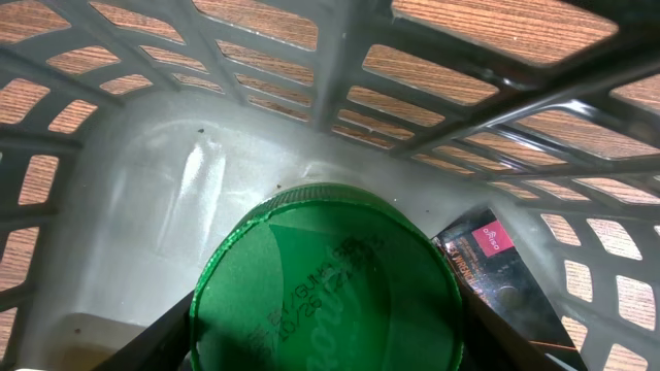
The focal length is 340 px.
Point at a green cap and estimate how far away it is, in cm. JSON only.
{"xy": [326, 292], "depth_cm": 7.5}
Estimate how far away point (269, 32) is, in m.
0.070
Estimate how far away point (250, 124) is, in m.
0.154
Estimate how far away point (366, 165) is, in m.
0.159
